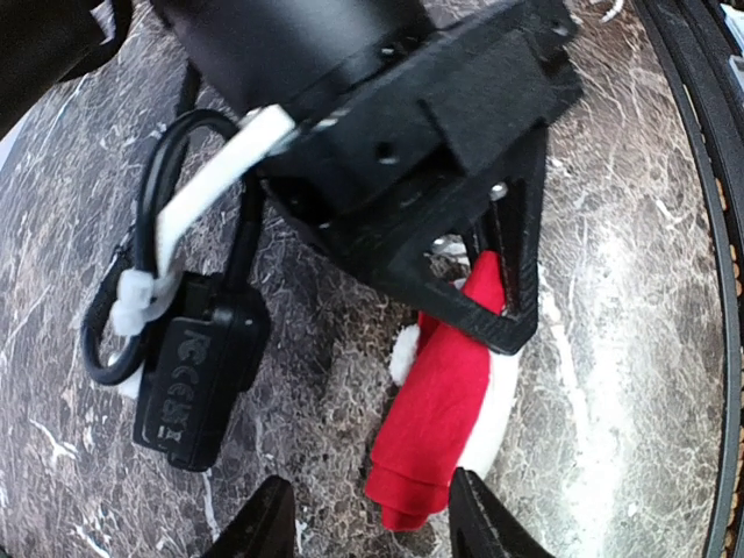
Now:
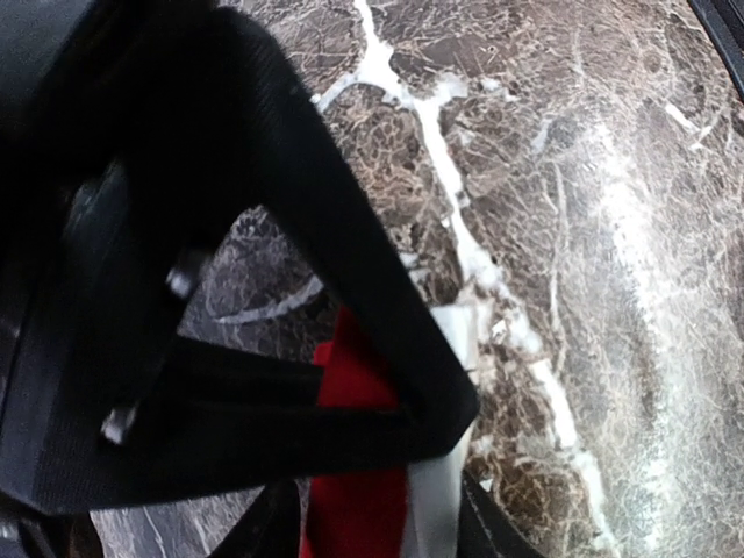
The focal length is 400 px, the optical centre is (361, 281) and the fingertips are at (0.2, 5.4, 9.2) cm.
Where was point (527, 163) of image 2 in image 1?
[569, 213]
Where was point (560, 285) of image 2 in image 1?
[576, 285]
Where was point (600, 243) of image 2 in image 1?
[602, 267]
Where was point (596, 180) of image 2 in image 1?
[607, 232]
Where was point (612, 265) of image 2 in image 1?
[607, 281]
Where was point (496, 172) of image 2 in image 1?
[550, 214]
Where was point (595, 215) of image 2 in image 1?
[602, 251]
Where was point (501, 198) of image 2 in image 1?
[550, 229]
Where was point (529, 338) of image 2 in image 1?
[553, 311]
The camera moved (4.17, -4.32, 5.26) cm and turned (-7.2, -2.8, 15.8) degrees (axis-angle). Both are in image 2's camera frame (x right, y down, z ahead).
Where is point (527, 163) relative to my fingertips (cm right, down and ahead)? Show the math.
Match in image 1: (569, 213)
Lens distortion: too large to triangulate
Estimated depth ≈ 9.7 cm
Right of the camera ≈ 4.4 cm
Down from the camera ≈ -3.1 cm
Offset = (right, down, depth) - fingertips = (4.4, -3.1, 9.7) - (0.2, 5.4, 9.2) = (4.2, -8.5, 0.5) cm
Between the fingers? no
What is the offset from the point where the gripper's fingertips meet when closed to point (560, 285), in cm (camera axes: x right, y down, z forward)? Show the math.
Match in image 1: (576, 285)
Lens distortion: too large to triangulate
Estimated depth ≈ 9.1 cm
Right of the camera ≈ 5.0 cm
Down from the camera ≈ 0.1 cm
Offset = (right, down, depth) - fingertips = (5.0, 0.1, 9.1) - (0.2, 5.4, 9.2) = (4.8, -5.3, -0.1) cm
Between the fingers? no
